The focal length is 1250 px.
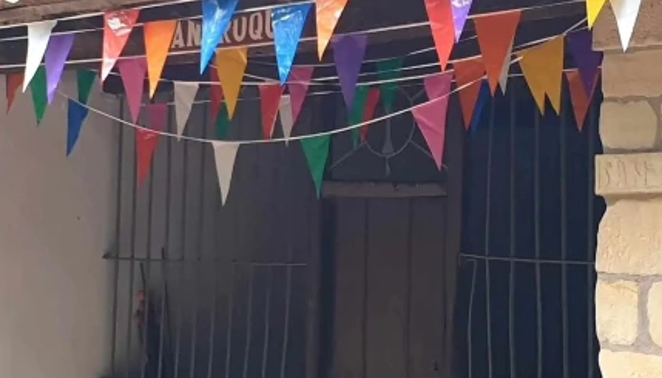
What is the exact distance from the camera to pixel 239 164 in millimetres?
6060

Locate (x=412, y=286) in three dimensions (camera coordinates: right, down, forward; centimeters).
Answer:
(35, 42, 534)

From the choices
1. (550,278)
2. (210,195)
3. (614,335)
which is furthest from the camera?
(210,195)

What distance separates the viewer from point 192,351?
6241 mm

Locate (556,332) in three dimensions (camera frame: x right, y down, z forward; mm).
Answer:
(871, 555, 4779)

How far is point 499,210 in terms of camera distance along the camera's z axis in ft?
16.5

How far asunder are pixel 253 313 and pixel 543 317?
5.44ft

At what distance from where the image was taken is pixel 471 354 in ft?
16.7

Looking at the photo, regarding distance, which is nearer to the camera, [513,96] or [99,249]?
[513,96]

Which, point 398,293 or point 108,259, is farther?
point 108,259

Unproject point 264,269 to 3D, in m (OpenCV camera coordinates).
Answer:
(-0.31, 0.38, 5.92)

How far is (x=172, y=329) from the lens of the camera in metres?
6.35

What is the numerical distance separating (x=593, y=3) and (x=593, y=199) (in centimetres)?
199

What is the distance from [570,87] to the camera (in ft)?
14.8

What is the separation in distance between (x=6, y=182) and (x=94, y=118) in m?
0.65

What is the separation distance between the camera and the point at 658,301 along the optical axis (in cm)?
320

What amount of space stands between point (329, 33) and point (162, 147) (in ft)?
10.8

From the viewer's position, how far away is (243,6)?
388cm

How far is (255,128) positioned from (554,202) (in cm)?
170

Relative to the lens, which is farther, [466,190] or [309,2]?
[466,190]

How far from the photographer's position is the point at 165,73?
5.45 metres

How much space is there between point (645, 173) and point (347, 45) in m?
1.28

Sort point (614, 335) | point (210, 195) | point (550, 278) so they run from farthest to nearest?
1. point (210, 195)
2. point (550, 278)
3. point (614, 335)
